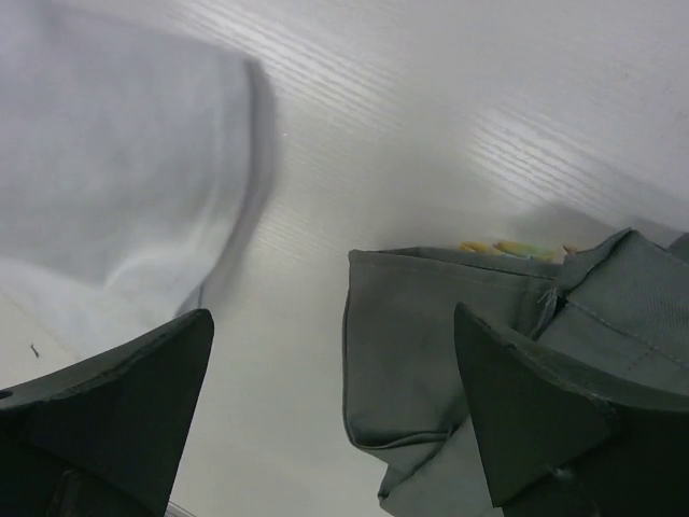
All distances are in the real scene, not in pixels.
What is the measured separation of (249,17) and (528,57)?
15.5 centimetres

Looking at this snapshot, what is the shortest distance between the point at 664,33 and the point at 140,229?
32.2cm

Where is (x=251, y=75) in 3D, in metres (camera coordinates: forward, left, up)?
(0.250, 0.056, 0.110)

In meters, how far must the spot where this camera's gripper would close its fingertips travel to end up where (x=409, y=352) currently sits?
0.091

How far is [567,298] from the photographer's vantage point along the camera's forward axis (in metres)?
0.190

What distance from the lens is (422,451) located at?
0.230 metres

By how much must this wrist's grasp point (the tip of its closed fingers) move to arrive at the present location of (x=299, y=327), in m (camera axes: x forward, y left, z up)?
(0.139, 0.026, -0.026)

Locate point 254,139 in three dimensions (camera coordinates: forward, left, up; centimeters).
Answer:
(26.0, 5.6, 7.5)

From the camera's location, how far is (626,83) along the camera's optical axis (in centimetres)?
20.9

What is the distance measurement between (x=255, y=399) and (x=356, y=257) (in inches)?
6.23

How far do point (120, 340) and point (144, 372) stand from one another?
0.860 ft

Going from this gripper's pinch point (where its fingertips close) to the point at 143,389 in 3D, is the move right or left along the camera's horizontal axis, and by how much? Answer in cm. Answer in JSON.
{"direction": "left", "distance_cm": 4.2}

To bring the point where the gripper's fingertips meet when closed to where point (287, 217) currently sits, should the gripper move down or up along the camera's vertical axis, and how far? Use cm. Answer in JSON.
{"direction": "up", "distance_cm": 4.7}

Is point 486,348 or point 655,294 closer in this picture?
point 486,348

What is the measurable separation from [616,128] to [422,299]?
0.132 m

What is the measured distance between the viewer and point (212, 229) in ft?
0.927

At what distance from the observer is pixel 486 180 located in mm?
236

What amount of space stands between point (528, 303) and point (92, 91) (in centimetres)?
29.6

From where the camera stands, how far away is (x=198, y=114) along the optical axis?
0.865ft

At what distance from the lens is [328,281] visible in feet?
0.899

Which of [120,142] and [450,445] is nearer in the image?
[450,445]

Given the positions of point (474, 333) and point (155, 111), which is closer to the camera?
point (474, 333)

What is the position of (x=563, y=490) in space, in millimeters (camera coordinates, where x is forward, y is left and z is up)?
(74, -38, -40)

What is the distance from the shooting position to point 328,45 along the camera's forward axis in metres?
0.237

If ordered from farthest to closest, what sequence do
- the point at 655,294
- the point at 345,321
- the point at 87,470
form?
the point at 345,321 → the point at 655,294 → the point at 87,470

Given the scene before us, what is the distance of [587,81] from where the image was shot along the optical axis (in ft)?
0.699

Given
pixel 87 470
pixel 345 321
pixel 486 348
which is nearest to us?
pixel 87 470
